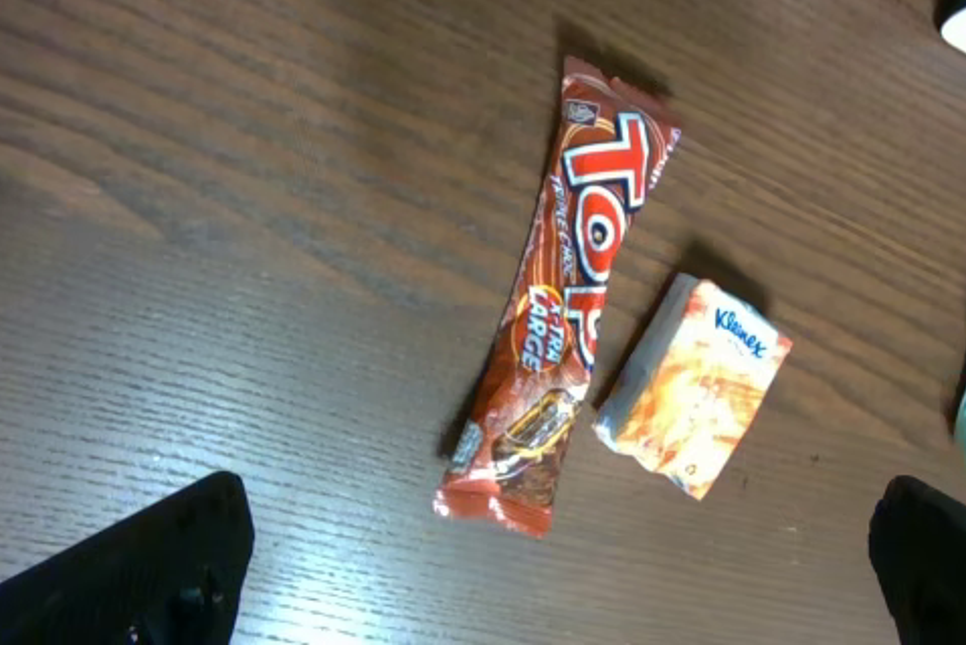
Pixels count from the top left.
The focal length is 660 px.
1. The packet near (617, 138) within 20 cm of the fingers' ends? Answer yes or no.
Yes
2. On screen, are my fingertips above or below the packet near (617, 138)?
Below
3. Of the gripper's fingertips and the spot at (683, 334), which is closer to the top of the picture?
The spot at (683, 334)
